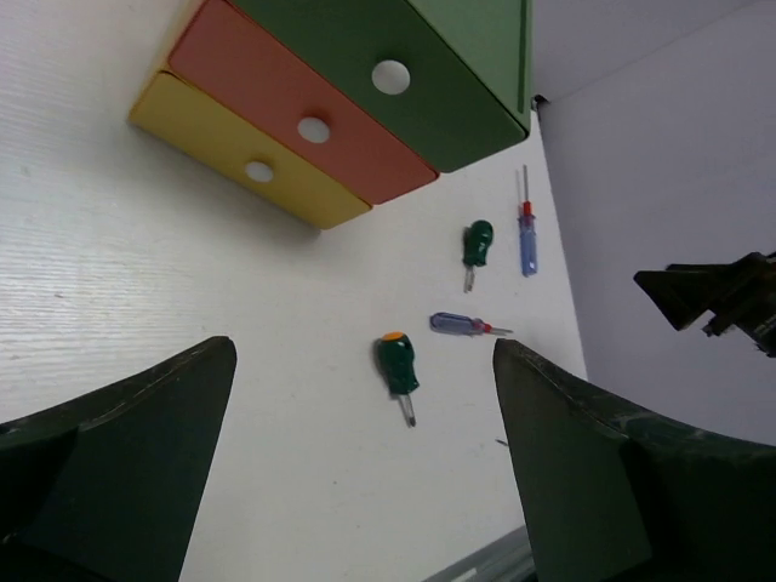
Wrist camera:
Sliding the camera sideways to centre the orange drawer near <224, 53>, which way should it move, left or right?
Left.

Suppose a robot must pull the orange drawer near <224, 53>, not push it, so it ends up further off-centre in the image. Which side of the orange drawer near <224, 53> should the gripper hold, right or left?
Left.

